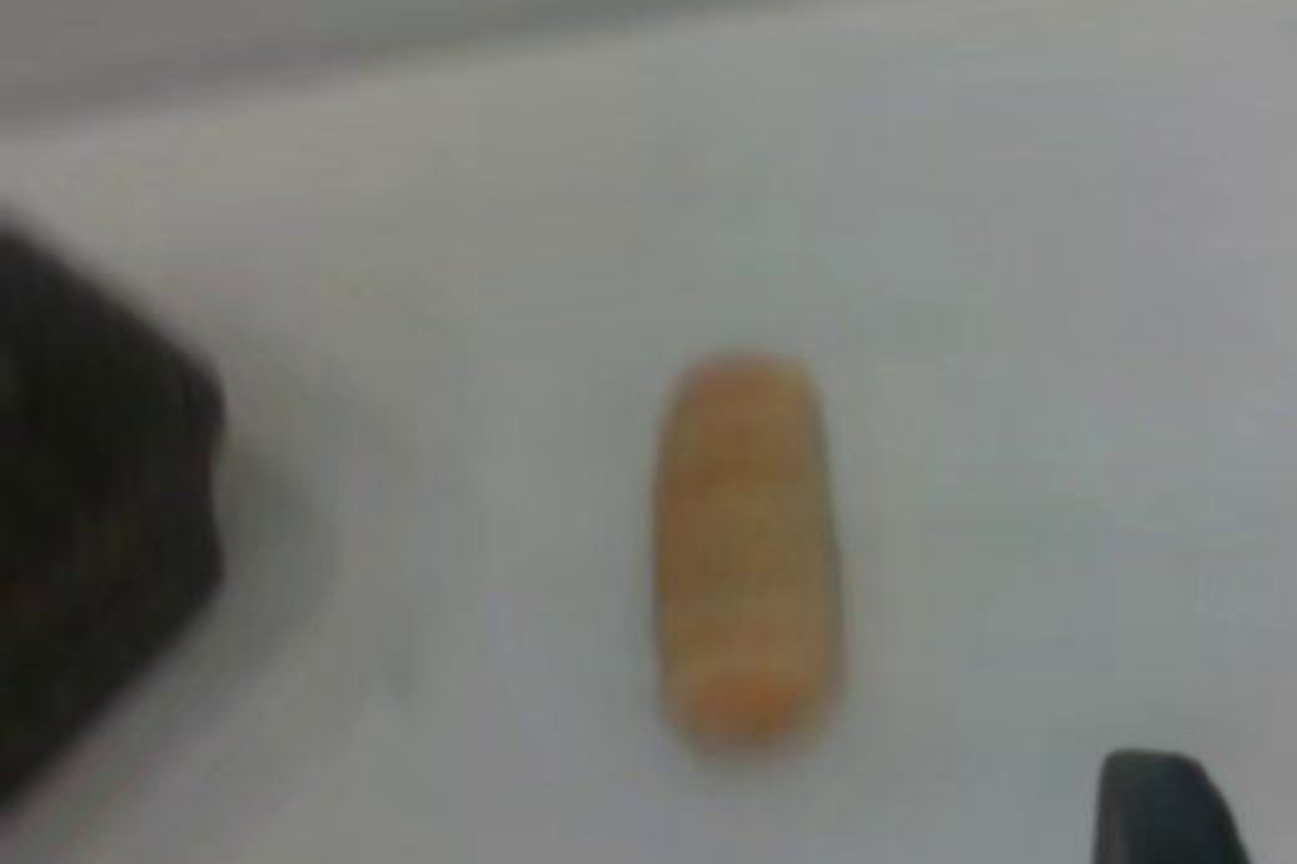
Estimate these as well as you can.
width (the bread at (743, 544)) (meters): 0.063
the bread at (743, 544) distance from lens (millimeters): 501
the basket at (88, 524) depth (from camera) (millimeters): 512
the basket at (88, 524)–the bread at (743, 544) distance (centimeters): 22.0
